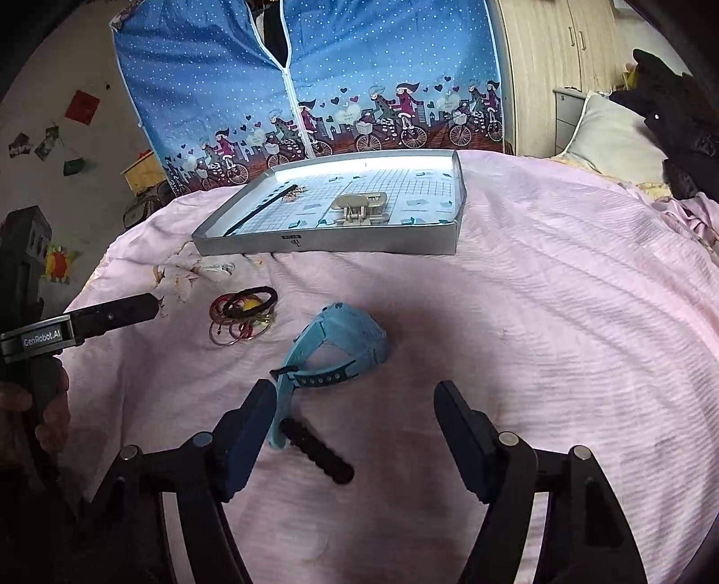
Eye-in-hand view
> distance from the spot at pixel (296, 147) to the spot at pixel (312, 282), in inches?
36.0
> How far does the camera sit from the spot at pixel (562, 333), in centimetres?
15.6
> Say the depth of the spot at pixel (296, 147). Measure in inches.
35.8
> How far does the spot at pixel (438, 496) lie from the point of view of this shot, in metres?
0.114
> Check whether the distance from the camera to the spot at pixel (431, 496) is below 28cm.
yes
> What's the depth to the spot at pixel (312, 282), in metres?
0.257
